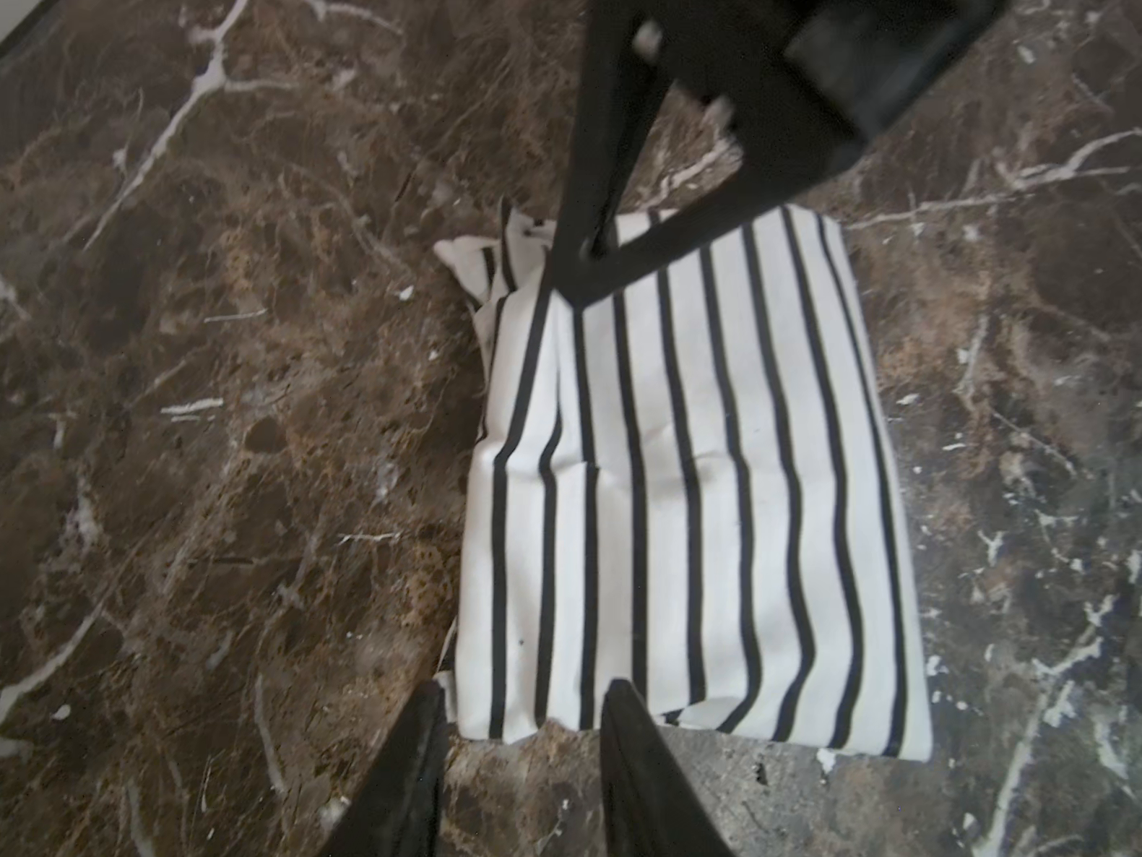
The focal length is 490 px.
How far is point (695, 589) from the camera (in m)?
0.180
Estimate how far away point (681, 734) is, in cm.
19.1
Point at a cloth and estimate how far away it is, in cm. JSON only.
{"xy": [685, 543], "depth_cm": 18.3}
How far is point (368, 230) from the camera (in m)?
0.231
